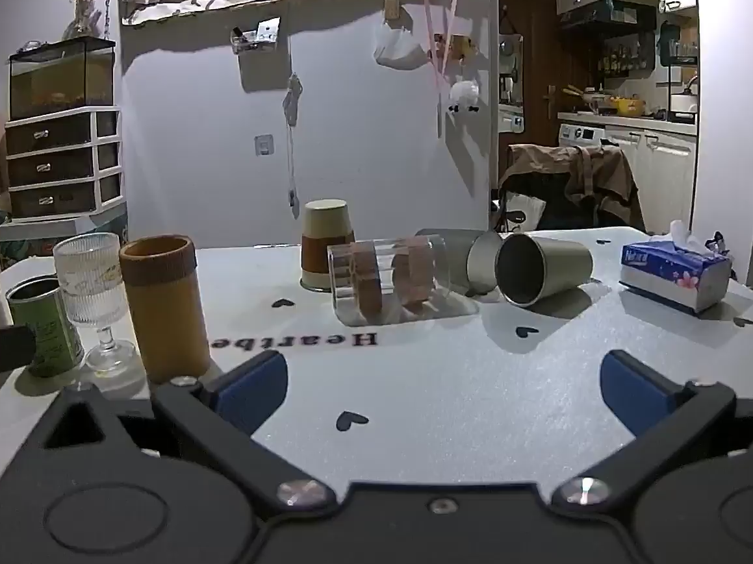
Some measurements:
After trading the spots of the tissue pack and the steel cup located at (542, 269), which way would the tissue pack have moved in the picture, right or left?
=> left
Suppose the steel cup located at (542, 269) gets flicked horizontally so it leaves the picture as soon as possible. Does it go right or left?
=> right
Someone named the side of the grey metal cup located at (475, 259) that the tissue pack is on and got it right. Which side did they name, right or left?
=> right
